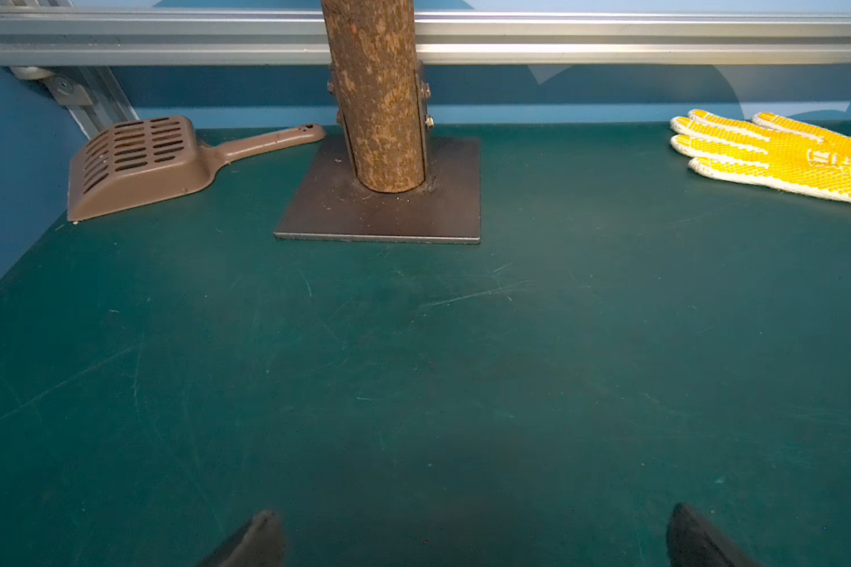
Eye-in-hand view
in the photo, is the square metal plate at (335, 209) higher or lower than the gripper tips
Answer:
The square metal plate at (335, 209) is higher in the photo.
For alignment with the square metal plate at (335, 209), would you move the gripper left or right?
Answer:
I'm going with left.
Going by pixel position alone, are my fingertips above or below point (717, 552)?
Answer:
In the image, the fingertips are above point (717, 552).
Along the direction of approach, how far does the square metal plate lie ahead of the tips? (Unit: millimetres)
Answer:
Close to 214 millimeters.
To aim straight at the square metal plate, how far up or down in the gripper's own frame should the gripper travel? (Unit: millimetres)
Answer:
Target offset 4 millimeters up.
